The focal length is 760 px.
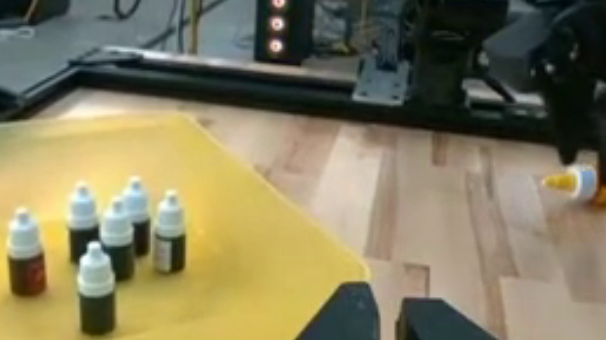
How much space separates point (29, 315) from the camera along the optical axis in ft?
1.616

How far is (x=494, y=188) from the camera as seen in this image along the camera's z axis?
716 mm

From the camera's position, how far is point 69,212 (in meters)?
0.527

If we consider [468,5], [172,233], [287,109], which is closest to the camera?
[172,233]

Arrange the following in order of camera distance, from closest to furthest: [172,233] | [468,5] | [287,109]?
[172,233]
[468,5]
[287,109]

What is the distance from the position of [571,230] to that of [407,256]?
0.164 metres

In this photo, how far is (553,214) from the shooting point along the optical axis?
0.679 metres

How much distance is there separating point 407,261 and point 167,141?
20.5 centimetres

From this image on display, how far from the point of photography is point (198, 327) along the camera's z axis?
12.56 inches

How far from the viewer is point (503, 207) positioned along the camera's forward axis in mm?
682

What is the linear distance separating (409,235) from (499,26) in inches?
9.96

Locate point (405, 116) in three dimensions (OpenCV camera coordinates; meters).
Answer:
(0.122, -0.064, 0.909)

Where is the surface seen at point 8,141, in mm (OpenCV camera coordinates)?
(-203, -19, 530)

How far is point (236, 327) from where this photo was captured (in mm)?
329

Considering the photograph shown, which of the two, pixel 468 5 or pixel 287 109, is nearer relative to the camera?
pixel 468 5

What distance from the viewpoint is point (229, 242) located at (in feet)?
1.768

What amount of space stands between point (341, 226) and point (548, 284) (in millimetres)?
173

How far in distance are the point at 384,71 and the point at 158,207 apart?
52.2 cm

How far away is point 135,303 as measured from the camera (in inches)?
20.14

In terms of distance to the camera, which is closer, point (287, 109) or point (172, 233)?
point (172, 233)

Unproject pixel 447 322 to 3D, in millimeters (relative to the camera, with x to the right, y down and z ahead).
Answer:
(18, 18, 91)

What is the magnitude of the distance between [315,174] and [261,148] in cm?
7.8
